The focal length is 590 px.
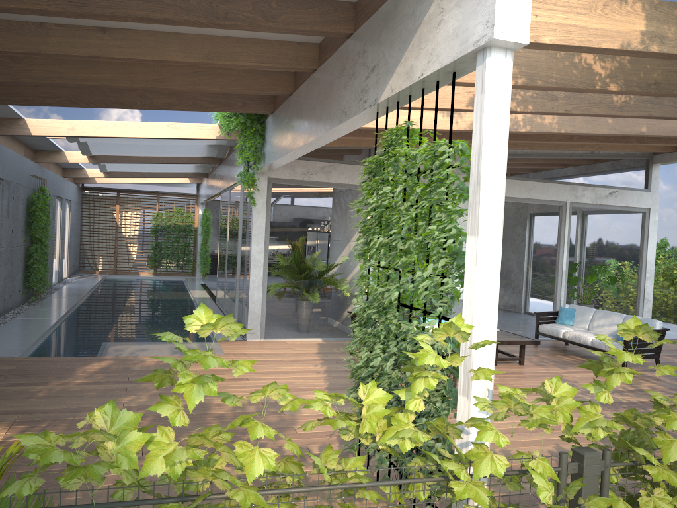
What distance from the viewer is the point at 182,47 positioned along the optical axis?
5481 mm

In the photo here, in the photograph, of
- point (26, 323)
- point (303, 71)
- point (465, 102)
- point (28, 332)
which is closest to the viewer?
point (303, 71)

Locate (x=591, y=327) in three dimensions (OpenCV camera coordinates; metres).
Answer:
(4.27, 1.24, 9.89)

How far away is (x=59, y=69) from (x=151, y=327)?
5.72m

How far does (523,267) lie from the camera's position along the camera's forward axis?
11.0 m

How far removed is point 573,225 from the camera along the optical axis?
11271 mm

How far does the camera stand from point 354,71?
470 cm

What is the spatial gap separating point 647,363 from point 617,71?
552 centimetres

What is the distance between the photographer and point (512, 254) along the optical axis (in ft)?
35.7

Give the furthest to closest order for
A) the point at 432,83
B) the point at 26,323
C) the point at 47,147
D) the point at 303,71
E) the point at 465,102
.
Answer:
the point at 47,147 > the point at 26,323 > the point at 465,102 > the point at 303,71 > the point at 432,83

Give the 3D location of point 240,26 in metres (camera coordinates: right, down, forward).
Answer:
(-0.76, -1.77, 4.58)

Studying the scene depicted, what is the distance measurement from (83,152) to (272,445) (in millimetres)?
9983

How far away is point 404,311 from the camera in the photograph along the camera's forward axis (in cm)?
372

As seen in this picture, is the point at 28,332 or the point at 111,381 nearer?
the point at 111,381

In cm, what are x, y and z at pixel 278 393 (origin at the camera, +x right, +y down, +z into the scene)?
(-23, 52, 219)

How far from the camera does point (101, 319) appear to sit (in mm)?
11368

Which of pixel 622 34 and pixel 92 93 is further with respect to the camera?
pixel 92 93

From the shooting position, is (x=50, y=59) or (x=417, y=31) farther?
(x=50, y=59)

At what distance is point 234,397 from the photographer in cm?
219

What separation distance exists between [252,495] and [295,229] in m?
7.78

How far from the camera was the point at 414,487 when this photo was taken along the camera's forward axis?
222cm

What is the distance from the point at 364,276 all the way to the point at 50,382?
4007 millimetres

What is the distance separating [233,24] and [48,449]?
3.69 metres
